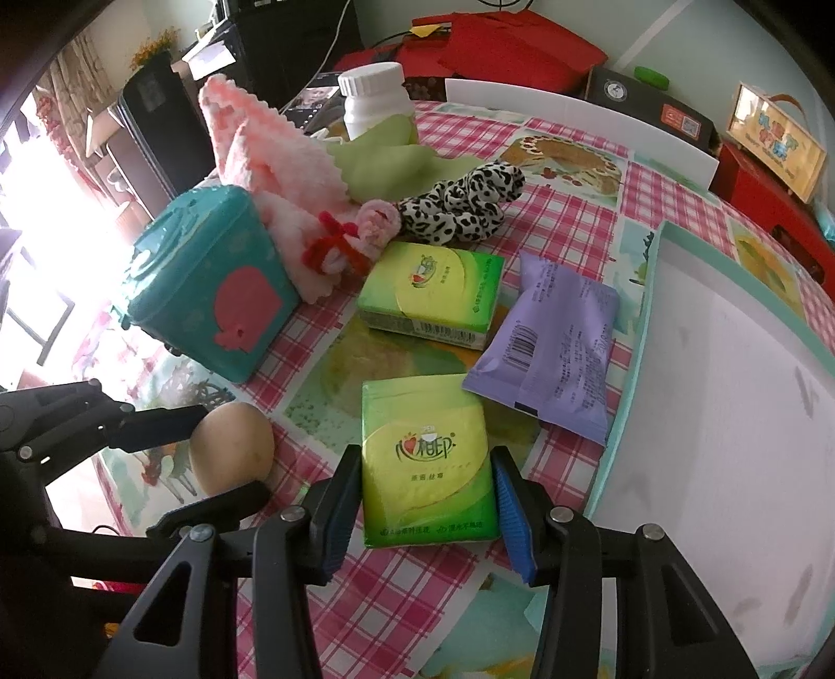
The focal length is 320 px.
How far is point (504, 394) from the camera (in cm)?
11.9
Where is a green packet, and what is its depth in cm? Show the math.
Pixel: (427, 475)
Edges: (362, 464), (488, 456)
Apparent size = √((488 - 362)² + (464 - 456)²) = 126 px
Real size ≈ 4.4 cm
Depth = focal length × real size / apparent size = 320 × 4.4 / 126 = 11.2 cm
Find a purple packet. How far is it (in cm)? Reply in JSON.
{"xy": [543, 364], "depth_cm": 12.3}
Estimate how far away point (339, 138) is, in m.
0.271
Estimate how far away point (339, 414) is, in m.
0.147
